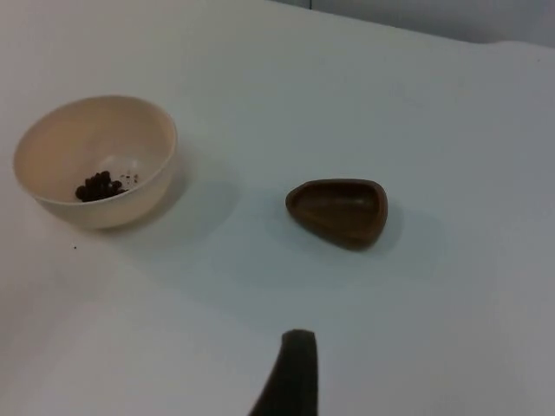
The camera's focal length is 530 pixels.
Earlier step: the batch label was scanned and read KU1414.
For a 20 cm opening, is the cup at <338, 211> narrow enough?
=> Yep
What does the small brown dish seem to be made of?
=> It seems to be made of wood.
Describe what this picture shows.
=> A pale bowl holding some small dark pieces and a small brown dish sit apart on a white surface, with a dark gripper part at the bottom edge.
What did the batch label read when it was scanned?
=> The batch label read KU1414.
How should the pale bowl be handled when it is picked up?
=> Grip it gently by the rim and keep it level so that its contents don't spill.
